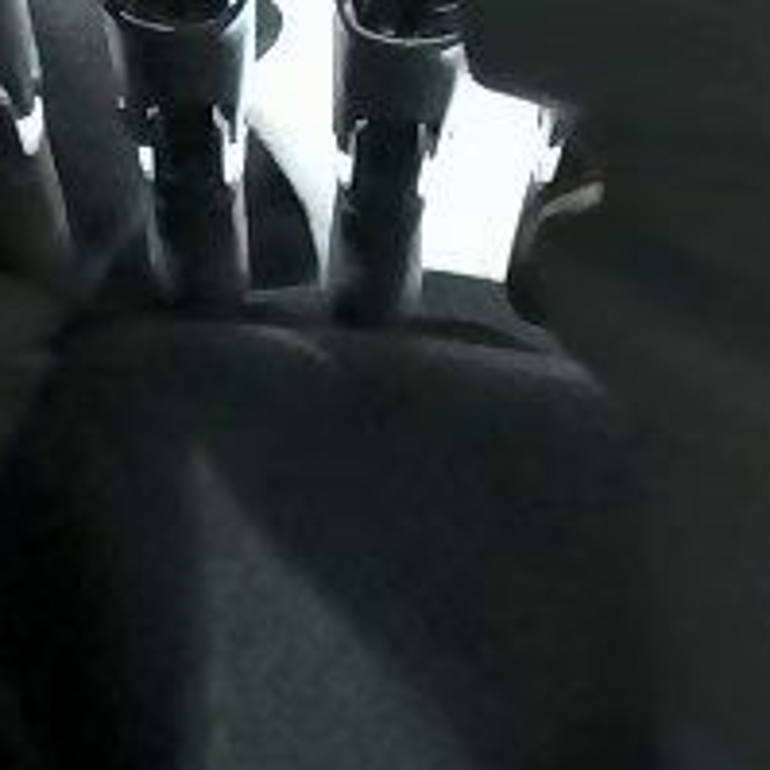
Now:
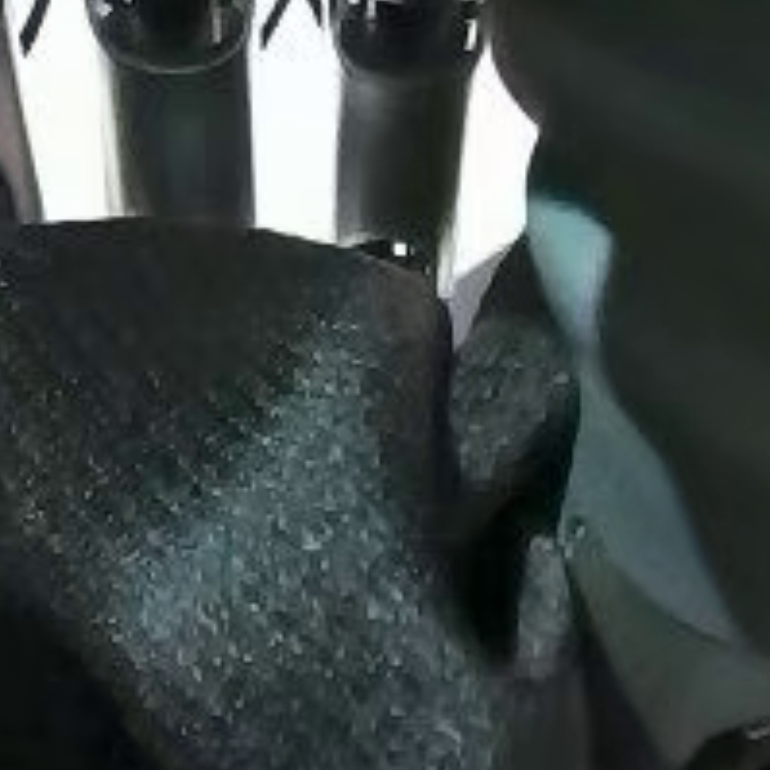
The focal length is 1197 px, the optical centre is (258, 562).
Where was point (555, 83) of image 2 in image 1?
on the gripper
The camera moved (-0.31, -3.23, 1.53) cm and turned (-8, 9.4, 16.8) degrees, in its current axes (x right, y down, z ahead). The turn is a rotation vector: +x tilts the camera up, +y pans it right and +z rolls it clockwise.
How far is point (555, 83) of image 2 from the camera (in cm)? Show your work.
In image 1: it moves with the camera, so can't triangulate
Depth ≈ 8.3 cm
